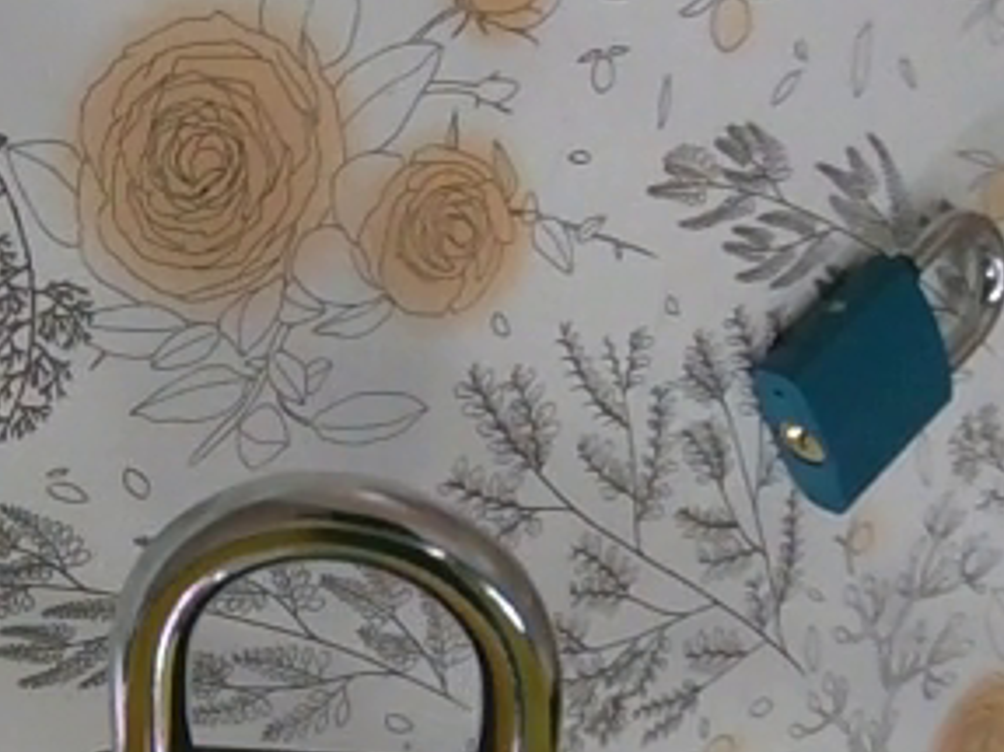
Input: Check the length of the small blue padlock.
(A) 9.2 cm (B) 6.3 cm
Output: (B) 6.3 cm
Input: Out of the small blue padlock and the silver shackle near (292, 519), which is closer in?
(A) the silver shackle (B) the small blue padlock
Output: (A) the silver shackle
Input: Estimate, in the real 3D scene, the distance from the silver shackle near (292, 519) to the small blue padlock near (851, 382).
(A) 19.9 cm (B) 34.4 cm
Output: (A) 19.9 cm
